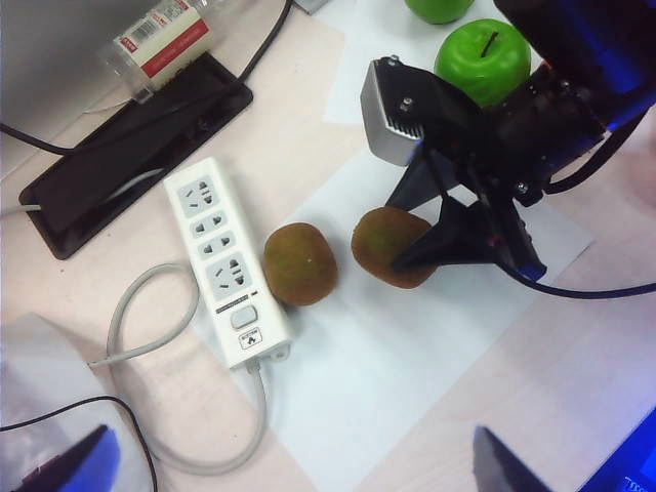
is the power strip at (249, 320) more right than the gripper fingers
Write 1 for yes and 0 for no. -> 0
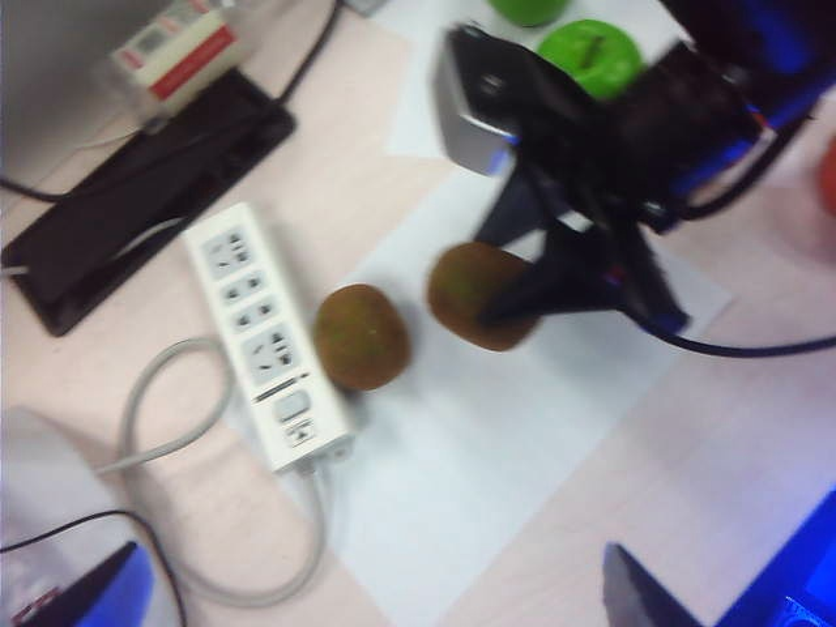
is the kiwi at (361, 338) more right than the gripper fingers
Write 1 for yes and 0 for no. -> 0
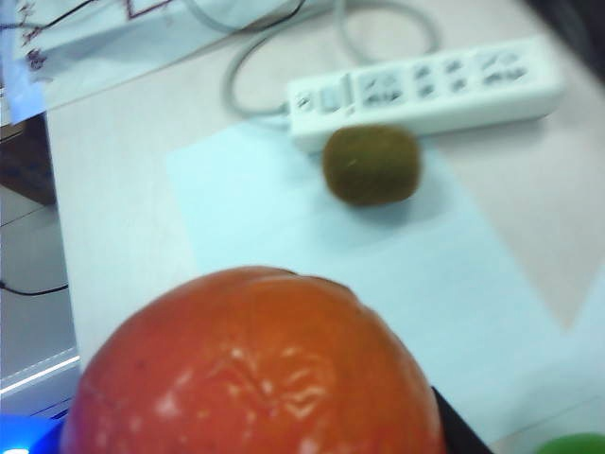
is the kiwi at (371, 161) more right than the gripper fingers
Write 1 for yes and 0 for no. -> 1
